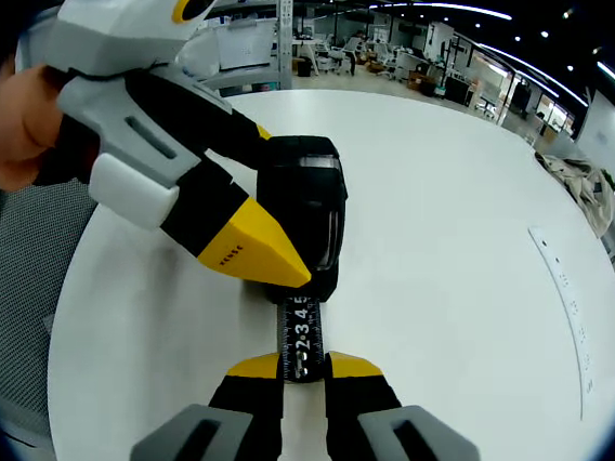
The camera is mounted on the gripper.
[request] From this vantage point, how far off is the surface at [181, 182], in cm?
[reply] 6.5
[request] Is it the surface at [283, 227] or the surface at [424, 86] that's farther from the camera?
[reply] surface at [424, 86]
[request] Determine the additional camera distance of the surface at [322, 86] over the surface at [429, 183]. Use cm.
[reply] 261.5
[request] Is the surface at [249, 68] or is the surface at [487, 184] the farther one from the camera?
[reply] surface at [249, 68]
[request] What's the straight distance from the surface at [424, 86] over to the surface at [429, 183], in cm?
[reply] 442.1
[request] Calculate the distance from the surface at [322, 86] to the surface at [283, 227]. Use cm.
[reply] 346.9
